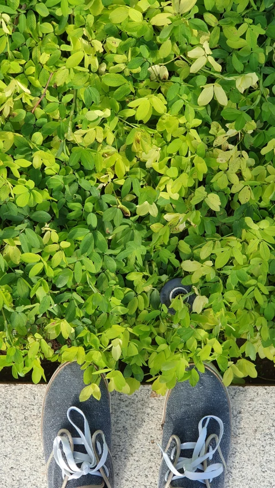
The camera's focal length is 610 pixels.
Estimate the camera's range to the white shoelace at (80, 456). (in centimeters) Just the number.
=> 91.7
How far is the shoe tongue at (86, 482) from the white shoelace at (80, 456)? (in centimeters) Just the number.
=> 4.2
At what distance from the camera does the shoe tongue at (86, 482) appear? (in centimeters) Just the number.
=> 92.1
